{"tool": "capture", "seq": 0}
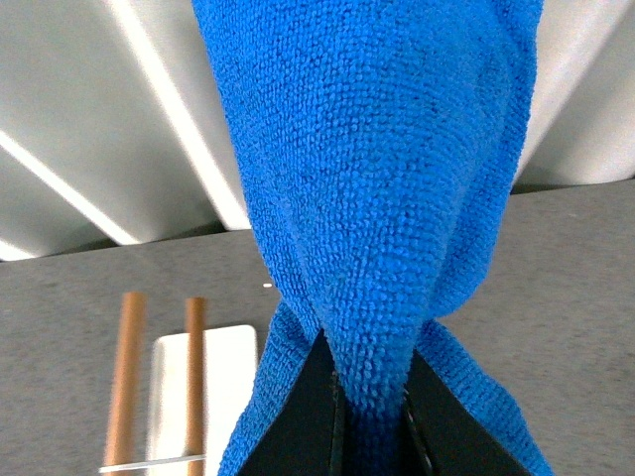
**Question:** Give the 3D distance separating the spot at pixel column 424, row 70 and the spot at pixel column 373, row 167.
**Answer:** 27 millimetres

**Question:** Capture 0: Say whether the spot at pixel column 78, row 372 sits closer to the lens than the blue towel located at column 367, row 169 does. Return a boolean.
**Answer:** False

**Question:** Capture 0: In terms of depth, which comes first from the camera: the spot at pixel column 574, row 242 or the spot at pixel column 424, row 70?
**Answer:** The spot at pixel column 424, row 70

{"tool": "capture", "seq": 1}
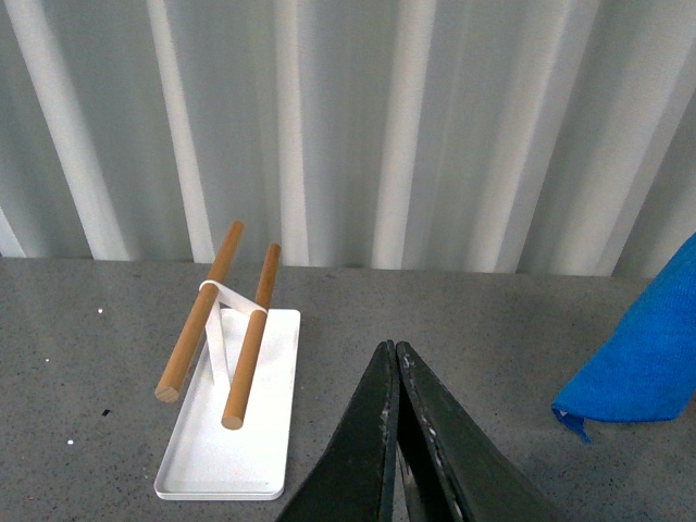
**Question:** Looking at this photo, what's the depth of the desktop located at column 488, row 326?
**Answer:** 572 millimetres

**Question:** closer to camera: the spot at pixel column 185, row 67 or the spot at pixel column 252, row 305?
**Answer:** The spot at pixel column 252, row 305

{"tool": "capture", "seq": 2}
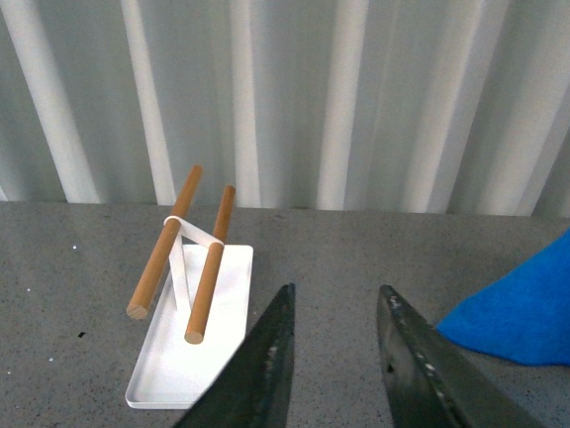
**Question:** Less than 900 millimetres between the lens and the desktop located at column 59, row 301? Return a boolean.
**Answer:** True

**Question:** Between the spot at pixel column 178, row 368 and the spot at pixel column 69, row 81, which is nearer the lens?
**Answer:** The spot at pixel column 178, row 368

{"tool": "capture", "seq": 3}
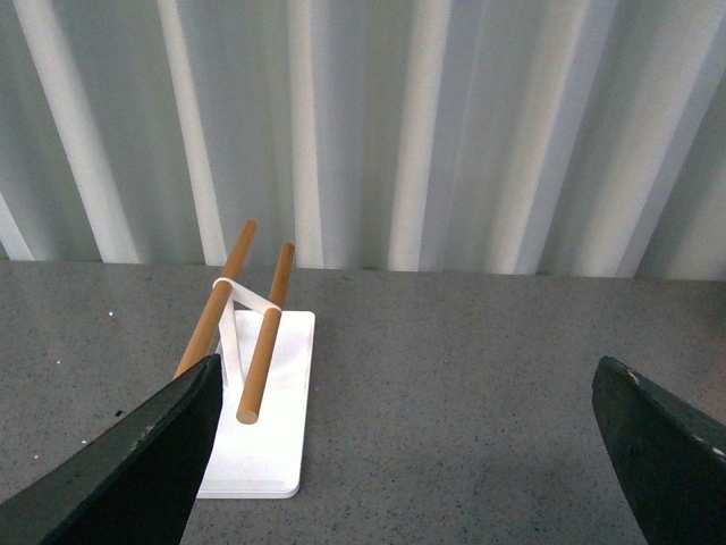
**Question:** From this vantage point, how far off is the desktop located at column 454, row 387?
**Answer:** 491 millimetres

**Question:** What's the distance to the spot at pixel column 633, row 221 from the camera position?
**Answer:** 645 millimetres

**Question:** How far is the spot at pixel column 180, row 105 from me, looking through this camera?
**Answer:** 553 millimetres

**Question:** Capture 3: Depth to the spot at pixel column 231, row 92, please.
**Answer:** 569 millimetres

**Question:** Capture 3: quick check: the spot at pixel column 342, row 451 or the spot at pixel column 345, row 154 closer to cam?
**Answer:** The spot at pixel column 342, row 451

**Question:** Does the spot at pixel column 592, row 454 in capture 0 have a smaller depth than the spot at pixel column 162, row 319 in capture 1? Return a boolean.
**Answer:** True

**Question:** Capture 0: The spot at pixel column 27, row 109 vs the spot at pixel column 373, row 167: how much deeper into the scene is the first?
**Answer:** 232 millimetres

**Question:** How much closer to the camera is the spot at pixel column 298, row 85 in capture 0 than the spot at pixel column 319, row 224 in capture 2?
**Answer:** 572 millimetres

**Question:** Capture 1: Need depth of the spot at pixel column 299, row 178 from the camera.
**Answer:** 590 millimetres

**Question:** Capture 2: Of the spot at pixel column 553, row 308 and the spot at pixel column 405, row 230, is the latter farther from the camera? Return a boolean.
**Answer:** True

